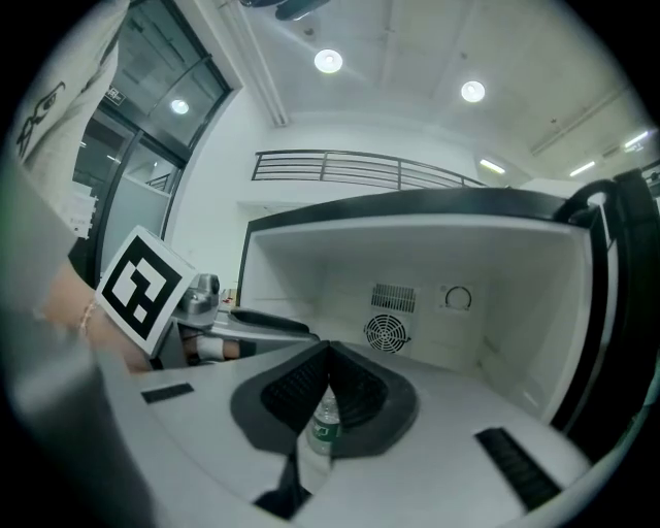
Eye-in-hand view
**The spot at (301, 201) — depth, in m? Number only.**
2.674

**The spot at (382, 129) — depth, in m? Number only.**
2.941

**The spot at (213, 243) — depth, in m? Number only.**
2.441

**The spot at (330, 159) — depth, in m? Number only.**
2.880

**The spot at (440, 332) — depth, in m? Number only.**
0.236

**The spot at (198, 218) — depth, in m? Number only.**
1.985

